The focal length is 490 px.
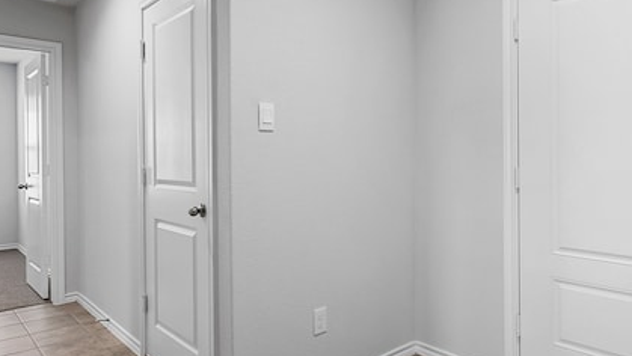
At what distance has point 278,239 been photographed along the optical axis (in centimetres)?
219

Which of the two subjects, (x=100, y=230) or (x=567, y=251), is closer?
(x=567, y=251)

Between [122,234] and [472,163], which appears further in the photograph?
[122,234]

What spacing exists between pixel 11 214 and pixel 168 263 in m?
5.09

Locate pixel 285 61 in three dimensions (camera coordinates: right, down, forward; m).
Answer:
(-0.13, -0.52, 2.23)

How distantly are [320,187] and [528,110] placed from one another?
1035 millimetres

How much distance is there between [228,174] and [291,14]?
79 centimetres

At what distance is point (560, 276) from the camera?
2081mm

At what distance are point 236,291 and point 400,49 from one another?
62.5 inches

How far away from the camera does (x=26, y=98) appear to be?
469cm

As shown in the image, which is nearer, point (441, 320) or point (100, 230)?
point (441, 320)

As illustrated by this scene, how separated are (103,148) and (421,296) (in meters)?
2.38

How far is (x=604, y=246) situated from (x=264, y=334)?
4.93 ft

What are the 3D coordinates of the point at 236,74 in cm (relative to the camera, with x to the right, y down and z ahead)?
(-33, -43, 207)

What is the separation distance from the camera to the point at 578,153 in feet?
6.61

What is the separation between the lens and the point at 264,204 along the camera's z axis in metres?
2.15

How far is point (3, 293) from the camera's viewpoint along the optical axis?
4.37 meters

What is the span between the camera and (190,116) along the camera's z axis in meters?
2.41

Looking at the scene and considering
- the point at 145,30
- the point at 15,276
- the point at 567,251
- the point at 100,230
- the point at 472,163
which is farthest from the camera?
the point at 15,276

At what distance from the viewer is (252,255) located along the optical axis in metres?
2.11

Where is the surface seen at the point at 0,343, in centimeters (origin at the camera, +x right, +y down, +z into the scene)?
(-197, 105, 318)

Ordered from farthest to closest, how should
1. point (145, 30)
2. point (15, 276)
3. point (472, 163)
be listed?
point (15, 276) > point (145, 30) > point (472, 163)

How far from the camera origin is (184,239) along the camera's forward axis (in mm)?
2453
